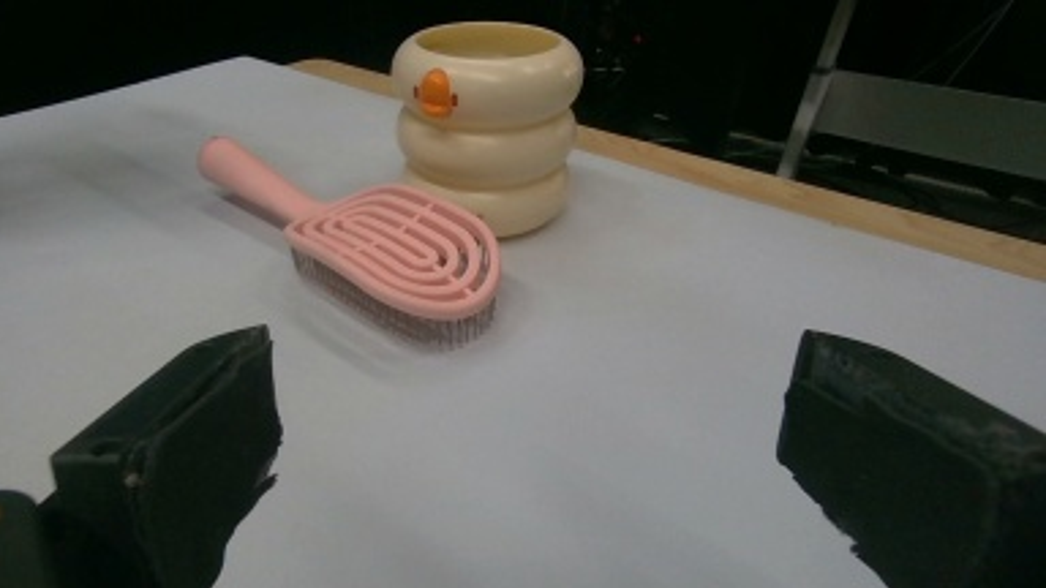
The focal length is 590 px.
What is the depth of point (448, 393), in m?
0.249
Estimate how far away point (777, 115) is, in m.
1.690
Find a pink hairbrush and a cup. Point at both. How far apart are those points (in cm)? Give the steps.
Pink hairbrush: at (401, 251), depth ≈ 27.7 cm
Cup: at (486, 74), depth ≈ 28.3 cm
Difference in the image plane ≈ 9.5 cm
Depth difference = 28.3 - 27.7 = 0.6 cm
Straight-line distance = sqrt(difference in the image plane^2 + depth difference^2) = sqrt(9.5^2 + 0.6^2) = 9.5 cm
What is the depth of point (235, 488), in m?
0.077
